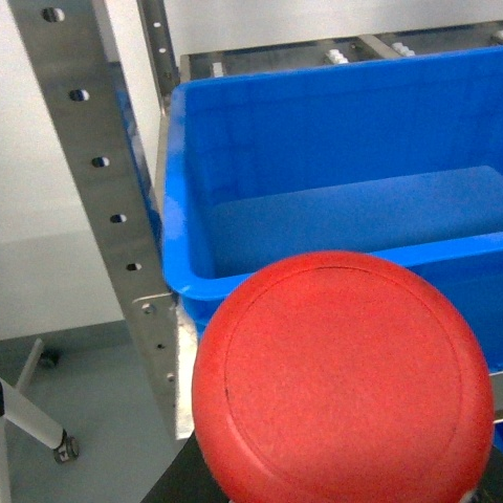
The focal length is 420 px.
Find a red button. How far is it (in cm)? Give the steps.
Pixel: (343, 384)
Opposite edges: (193, 377), (489, 377)
Span in the image = 489 - 193 = 296 px
True span ≈ 4.6 cm
Depth = focal length * true span / span in the image = 420 * 4.6 / 296 = 6.5 cm
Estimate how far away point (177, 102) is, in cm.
41.5
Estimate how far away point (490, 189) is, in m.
0.54
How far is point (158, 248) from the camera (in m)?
0.37
